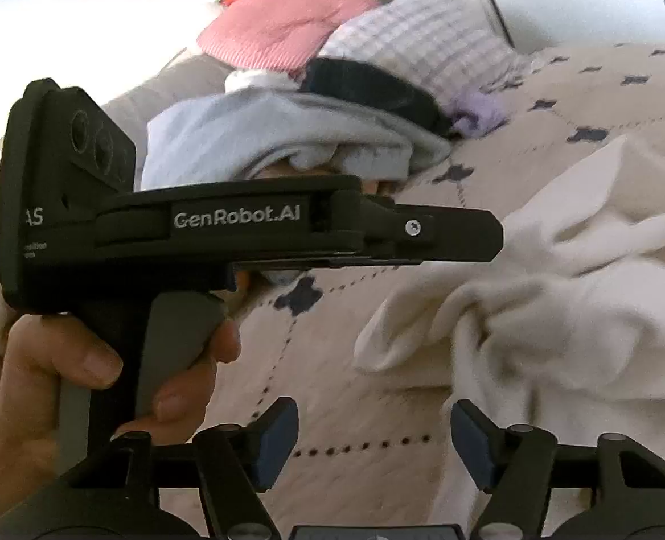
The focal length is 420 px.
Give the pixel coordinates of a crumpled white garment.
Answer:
(607, 283)

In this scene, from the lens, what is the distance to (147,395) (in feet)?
0.474

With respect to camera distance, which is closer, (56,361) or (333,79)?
(56,361)

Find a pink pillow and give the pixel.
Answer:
(288, 27)

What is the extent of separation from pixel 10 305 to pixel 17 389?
36mm

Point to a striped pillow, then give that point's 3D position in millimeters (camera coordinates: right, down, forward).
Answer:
(425, 32), at (201, -566, 877)

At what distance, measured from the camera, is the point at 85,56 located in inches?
35.26

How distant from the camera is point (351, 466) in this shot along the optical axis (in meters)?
0.255

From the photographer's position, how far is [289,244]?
102mm

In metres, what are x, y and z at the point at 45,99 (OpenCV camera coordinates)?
(-0.110, -0.067, 0.125)

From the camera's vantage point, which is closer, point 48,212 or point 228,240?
point 228,240

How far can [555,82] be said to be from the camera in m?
0.786

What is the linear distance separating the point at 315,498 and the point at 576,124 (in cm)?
61.5

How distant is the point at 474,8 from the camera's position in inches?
61.46

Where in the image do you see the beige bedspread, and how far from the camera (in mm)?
(664, 101), 484 mm

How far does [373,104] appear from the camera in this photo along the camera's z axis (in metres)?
0.591

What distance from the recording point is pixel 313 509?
0.786ft

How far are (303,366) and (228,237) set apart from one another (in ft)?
0.944

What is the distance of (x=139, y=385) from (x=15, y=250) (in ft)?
0.224

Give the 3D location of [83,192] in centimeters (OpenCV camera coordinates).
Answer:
(-9.9, -3.2, 14.6)

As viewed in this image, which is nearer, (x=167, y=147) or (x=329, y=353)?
(x=329, y=353)
